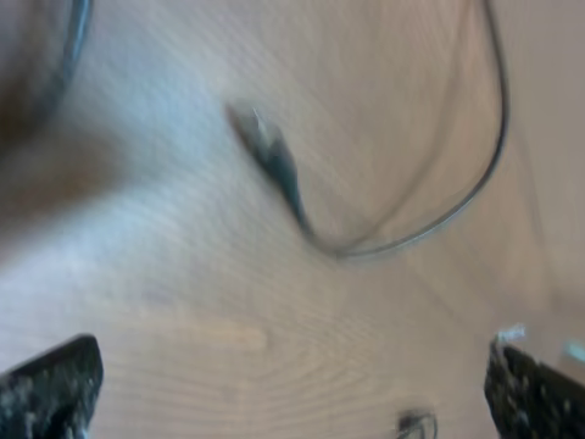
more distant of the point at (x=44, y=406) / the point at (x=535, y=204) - The point at (x=535, y=204)
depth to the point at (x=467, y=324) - 43.6 centimeters
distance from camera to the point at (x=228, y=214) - 17.8 centimeters
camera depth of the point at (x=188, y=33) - 14.0 centimeters
